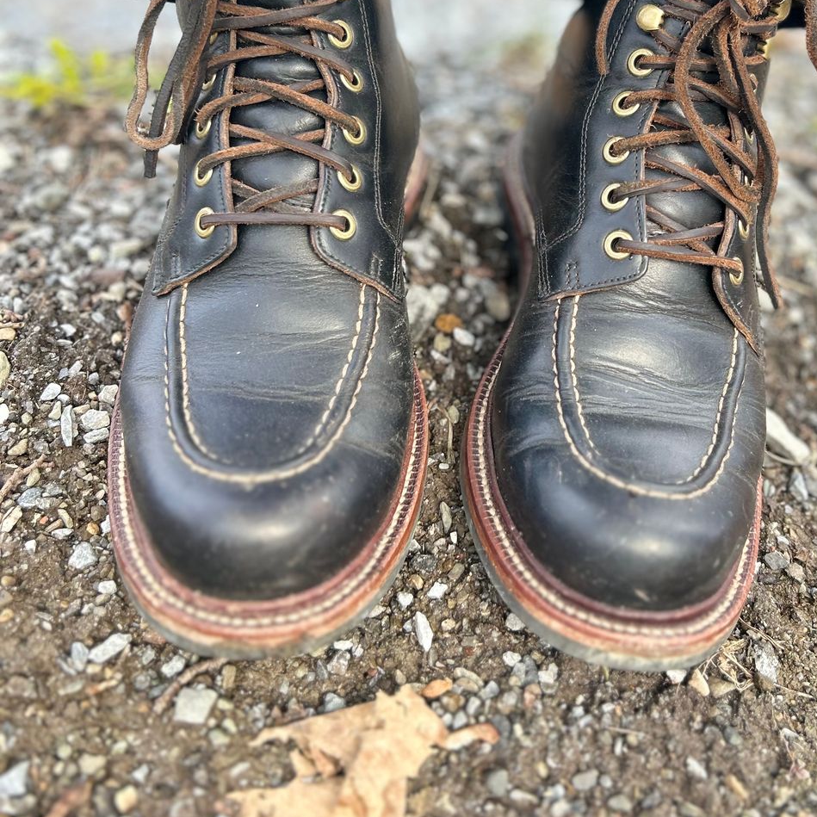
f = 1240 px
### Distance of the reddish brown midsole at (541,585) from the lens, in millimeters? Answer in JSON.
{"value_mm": 456}

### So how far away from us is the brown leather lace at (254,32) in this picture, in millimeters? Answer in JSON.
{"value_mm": 507}

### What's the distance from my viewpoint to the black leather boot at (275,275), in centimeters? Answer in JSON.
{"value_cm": 48.2}

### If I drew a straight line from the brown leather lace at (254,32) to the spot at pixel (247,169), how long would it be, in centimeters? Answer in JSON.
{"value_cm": 5.7}

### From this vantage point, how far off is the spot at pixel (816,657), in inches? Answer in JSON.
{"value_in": 19.8}

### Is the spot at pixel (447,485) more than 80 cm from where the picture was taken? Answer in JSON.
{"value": false}

